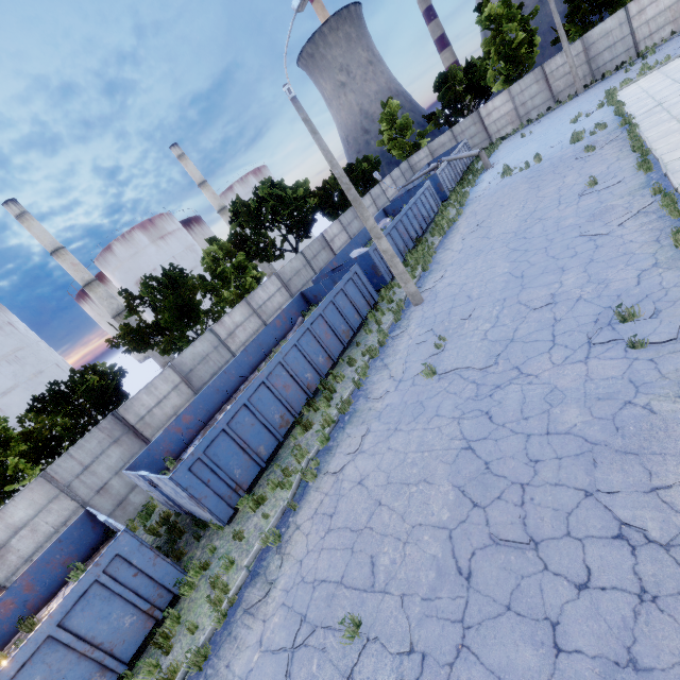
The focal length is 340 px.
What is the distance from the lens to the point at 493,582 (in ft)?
15.7

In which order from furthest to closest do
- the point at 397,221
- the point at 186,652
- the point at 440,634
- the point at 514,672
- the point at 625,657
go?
the point at 397,221, the point at 186,652, the point at 440,634, the point at 514,672, the point at 625,657

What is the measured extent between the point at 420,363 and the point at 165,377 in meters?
11.7

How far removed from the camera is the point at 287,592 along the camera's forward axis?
6.67 meters

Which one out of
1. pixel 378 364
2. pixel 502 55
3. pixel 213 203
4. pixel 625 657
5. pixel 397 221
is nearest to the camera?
pixel 625 657

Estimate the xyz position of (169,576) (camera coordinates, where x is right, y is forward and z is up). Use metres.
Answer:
(-4.09, 8.15, -5.67)

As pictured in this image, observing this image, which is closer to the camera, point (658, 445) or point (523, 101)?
point (658, 445)

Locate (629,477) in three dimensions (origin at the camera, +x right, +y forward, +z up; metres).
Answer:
(4.10, 4.81, -1.95)

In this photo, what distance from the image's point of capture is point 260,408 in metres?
10.9

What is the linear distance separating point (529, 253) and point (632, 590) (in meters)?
10.4

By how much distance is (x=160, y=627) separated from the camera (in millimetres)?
7969

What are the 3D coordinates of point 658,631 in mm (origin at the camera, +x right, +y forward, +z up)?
(3338, 3566, -3059)

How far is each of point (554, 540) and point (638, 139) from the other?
16268 millimetres

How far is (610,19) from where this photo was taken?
26.7m

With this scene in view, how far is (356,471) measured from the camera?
8.25 metres

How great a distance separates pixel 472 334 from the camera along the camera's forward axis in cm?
998

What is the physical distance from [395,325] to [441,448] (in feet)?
22.8

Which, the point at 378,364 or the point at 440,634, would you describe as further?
the point at 378,364

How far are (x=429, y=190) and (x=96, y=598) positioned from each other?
86.5 ft

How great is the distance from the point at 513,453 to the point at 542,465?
544 mm

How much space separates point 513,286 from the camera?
10.7 metres

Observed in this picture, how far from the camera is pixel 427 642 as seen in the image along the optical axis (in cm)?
468

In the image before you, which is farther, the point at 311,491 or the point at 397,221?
the point at 397,221
